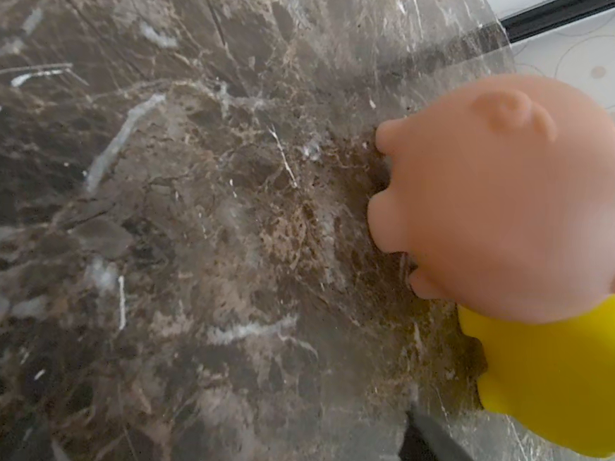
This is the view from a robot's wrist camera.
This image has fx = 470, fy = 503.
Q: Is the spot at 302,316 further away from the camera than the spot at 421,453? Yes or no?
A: Yes
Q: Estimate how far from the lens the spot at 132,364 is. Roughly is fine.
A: About 12 centimetres
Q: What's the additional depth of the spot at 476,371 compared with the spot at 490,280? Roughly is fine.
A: About 12 centimetres
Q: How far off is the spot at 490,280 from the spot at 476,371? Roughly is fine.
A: About 13 centimetres
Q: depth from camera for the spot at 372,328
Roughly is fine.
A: About 23 centimetres
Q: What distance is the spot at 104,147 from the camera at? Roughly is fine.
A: About 12 centimetres
